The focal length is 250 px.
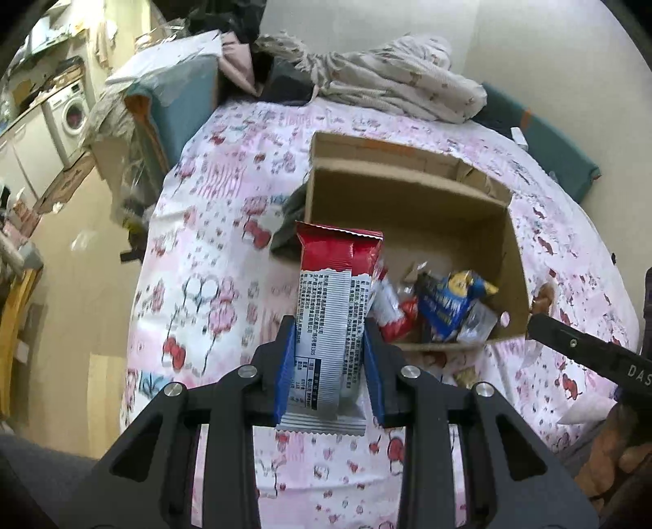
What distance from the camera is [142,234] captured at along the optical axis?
576 mm

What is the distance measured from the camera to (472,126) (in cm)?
92.1

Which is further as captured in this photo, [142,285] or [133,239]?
[133,239]

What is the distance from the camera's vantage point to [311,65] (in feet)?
3.013

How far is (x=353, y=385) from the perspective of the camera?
0.104 m

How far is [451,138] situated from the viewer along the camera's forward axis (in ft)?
2.378

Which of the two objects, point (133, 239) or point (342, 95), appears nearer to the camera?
point (133, 239)

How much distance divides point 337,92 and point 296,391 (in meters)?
1.031

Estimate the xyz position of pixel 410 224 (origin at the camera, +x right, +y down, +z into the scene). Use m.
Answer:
(0.123, -0.054, 0.354)

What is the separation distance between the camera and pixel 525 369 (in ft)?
0.873

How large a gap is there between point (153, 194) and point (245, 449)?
66.8 cm

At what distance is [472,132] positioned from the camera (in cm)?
86.4

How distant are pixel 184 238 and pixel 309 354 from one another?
1.128ft

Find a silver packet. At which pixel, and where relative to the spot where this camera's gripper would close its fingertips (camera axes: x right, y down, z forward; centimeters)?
(476, 325), offset (20.7, 5.5, 16.4)

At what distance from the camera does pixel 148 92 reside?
11.05 inches

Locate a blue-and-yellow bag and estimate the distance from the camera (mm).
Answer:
[450, 303], 266 mm

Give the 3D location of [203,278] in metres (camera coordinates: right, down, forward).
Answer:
(-0.172, 0.025, 0.317)

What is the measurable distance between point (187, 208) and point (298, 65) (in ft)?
3.005

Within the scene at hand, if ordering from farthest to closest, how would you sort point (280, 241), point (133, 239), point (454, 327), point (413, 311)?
point (133, 239)
point (280, 241)
point (413, 311)
point (454, 327)
